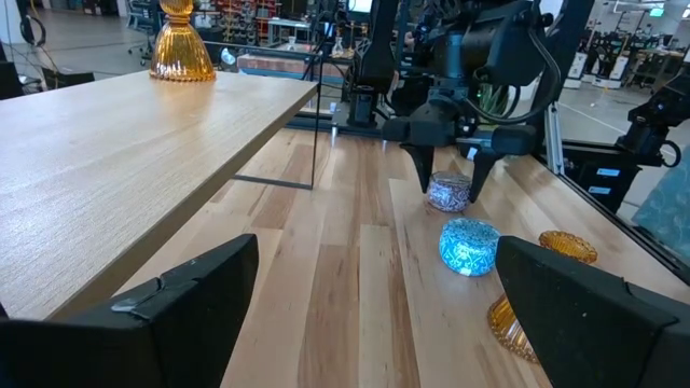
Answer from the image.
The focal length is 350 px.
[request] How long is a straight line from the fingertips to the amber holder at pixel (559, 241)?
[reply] ~211 mm.
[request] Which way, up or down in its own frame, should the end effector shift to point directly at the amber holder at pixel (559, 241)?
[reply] Down.
